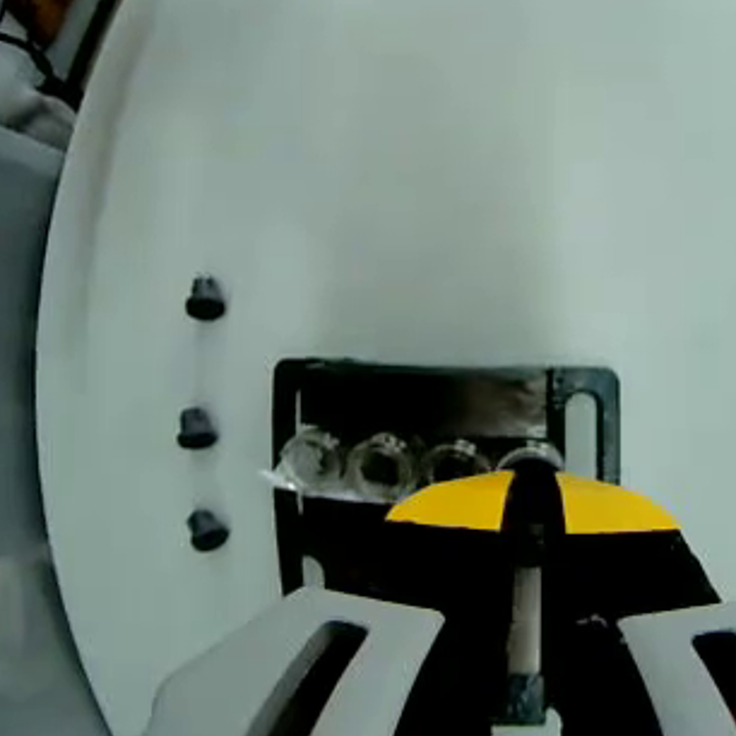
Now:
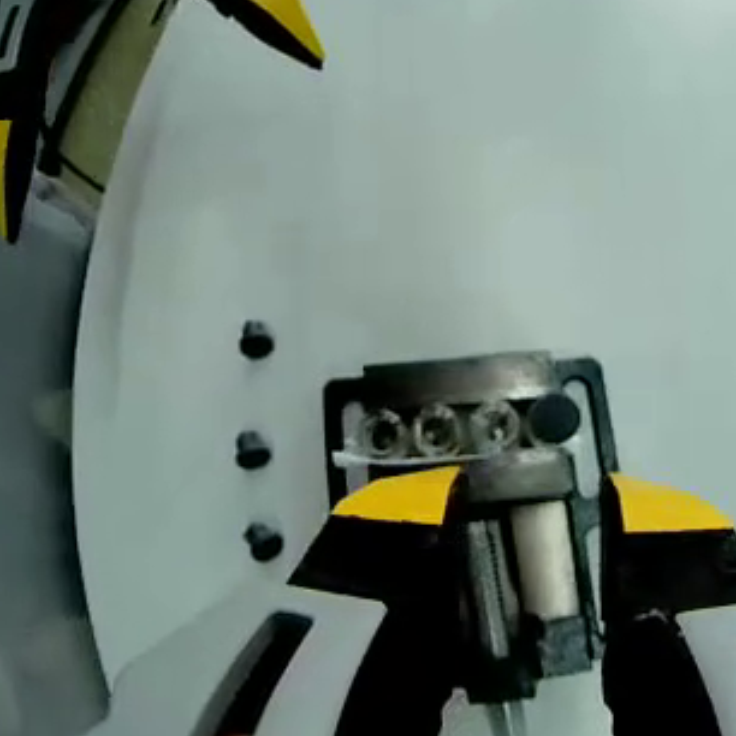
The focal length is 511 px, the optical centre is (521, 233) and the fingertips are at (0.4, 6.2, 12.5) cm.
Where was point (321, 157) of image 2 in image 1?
[306, 84]
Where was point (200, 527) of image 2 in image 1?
[144, 512]
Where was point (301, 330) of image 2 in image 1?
[260, 288]
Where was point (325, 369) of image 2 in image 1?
[279, 344]
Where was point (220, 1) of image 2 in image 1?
out of view
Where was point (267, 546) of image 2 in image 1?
[212, 536]
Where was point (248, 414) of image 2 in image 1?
[196, 386]
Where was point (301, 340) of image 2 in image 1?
[258, 302]
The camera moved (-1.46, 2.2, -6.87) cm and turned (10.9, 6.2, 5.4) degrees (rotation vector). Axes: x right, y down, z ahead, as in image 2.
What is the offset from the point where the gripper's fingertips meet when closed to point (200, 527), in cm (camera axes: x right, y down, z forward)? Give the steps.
In image 1: (144, 512)
Lens distortion: too large to triangulate
Estimated depth: about 18.8 cm
Right of the camera: about -16.2 cm
Down from the camera: about 14.9 cm
From the fingertips = (right, down, depth) - fingertips = (-16.2, 14.9, 18.8) - (0.4, 6.2, 12.5) = (-16.6, 8.7, 6.3) cm
Is that point where the fingertips would close? no
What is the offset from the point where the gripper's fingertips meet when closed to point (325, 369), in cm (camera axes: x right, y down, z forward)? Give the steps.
In image 1: (279, 344)
Lens distortion: noticeable, but triangulation still works here
Without the rotation = (279, 344) rotated by (-10.9, -6.2, -5.4) degrees = (205, 491)
Shift in y = 491 - 369 = 122 px
Pixels from centre = 491 - 233 = 258 px
Depth = (focal length * move down - pixels from centre * move ahead) / shift = (511 * 2.2 - 258 * (-6.87)) / 122 = (1124.2 - (-1772.46)) / 122 = 2896.66 / 122 = 23.7 cm
Right of the camera: about -9.8 cm
Down from the camera: about 6.8 cm
From the fingertips = (right, down, depth) - fingertips = (-9.8, 6.8, 23.7) - (0.4, 6.2, 12.5) = (-10.2, 0.6, 11.2) cm
Is that point where the fingertips would close? no
